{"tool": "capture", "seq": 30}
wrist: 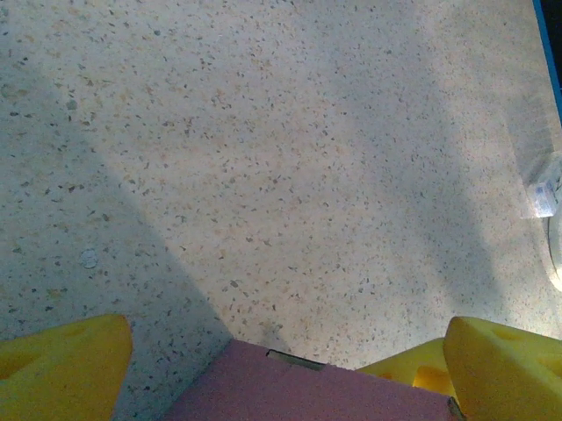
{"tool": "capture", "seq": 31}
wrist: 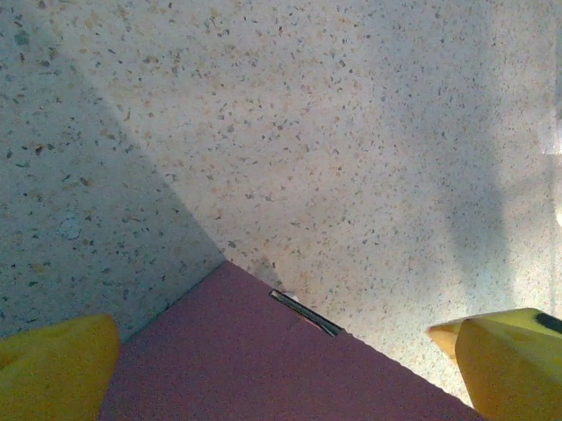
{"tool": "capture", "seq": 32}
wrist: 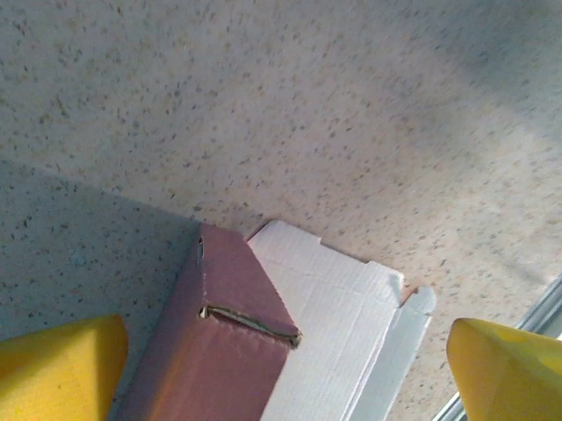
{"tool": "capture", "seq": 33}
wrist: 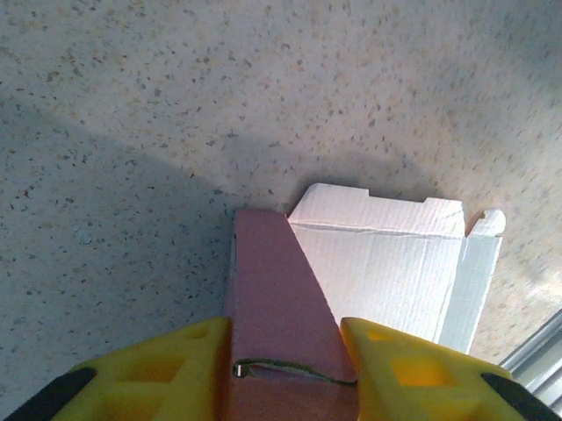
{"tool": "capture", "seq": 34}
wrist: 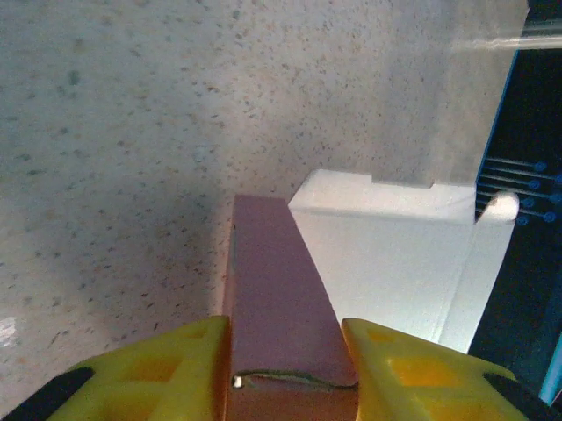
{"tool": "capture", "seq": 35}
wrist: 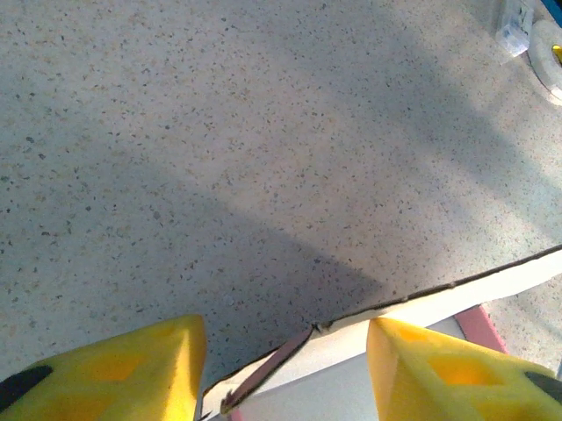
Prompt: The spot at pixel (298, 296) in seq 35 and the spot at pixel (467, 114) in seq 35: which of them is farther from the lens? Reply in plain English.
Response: The spot at pixel (467, 114) in seq 35, I'd say.

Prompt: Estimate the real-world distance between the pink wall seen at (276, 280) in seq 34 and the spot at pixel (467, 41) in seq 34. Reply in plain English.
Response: It's about 0.470 metres.

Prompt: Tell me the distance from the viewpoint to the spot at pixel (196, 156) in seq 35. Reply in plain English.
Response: Approximately 0.239 metres.

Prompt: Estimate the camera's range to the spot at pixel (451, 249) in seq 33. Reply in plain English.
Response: 0.235 metres.

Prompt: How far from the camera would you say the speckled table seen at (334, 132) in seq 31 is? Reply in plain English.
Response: Close to 0.204 metres.

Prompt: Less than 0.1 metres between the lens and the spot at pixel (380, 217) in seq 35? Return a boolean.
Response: False

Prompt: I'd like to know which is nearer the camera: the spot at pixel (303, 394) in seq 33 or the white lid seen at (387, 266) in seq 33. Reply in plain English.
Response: The spot at pixel (303, 394) in seq 33 is nearer the lens.

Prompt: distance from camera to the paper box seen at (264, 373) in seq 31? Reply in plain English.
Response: It's about 0.107 metres away.

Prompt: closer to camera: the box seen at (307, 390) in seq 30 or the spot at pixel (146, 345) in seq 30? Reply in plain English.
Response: The box seen at (307, 390) in seq 30, I think.

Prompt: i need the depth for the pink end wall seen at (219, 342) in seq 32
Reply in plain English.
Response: The camera is 0.088 metres from the pink end wall seen at (219, 342) in seq 32.

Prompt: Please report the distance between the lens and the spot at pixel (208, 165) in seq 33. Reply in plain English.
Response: 0.182 metres, roughly.

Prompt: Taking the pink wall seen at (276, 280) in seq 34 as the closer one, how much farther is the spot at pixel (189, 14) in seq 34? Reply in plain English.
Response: The gap is 0.049 metres.

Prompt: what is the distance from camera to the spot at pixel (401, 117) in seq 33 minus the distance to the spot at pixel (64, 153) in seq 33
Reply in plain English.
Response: Approximately 0.039 metres.

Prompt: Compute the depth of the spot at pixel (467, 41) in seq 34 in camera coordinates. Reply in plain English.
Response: Depth: 0.432 metres.

